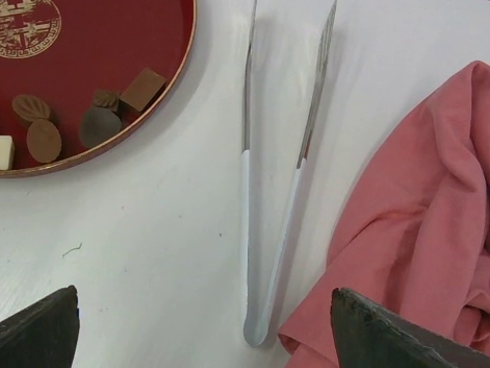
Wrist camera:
1. Would the horizontal pixel coordinate of the centre be smaller than that of the round gold emblem?
No.
2. If the photo were flipped horizontally, which side would the round gold emblem be on, right or left?
Right.
3. Suppose a sheet of paper hides the photo's right half. Would most of the red plate at column 79, row 43 be hidden?
No.
